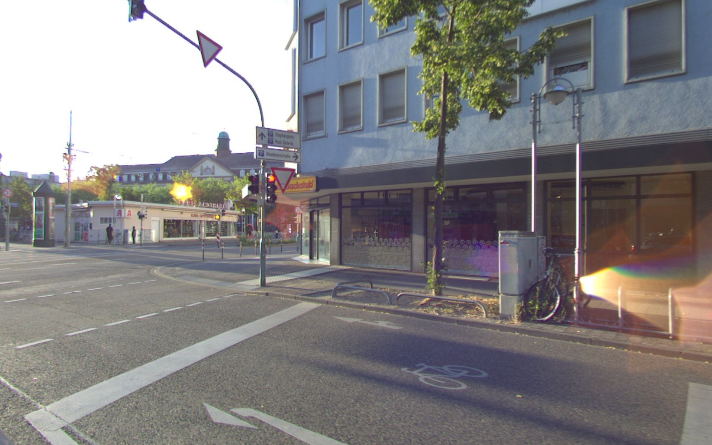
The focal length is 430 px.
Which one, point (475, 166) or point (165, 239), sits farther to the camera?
point (165, 239)

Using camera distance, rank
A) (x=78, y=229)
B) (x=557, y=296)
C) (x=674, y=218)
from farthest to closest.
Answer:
1. (x=78, y=229)
2. (x=674, y=218)
3. (x=557, y=296)

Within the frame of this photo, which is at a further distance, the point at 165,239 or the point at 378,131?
the point at 165,239

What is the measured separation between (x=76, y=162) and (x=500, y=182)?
35358 millimetres

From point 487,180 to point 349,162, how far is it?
18.9 ft

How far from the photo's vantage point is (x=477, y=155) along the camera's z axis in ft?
42.4

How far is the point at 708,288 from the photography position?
9814mm

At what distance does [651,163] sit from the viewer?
902 cm

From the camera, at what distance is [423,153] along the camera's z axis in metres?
14.0

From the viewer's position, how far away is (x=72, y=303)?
8.78 meters

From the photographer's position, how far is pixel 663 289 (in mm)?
10394

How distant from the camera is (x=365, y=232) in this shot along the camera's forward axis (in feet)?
86.4

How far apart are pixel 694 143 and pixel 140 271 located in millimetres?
17322

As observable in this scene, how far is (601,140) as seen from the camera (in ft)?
36.1

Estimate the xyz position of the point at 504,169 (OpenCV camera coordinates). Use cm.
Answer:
(362, -127, 1076)

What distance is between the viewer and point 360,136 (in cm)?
1553

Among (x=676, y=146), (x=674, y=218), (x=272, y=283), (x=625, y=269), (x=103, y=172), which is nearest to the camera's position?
(x=676, y=146)

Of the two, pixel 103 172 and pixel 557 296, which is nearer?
pixel 557 296

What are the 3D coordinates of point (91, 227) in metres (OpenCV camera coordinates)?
(-25.95, 0.44, 41.01)

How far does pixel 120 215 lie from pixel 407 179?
35.2m

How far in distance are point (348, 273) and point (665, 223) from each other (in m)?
10.2

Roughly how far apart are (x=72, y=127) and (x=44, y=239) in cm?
923

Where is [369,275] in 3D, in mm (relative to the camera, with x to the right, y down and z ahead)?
(437, 1662, 13898)
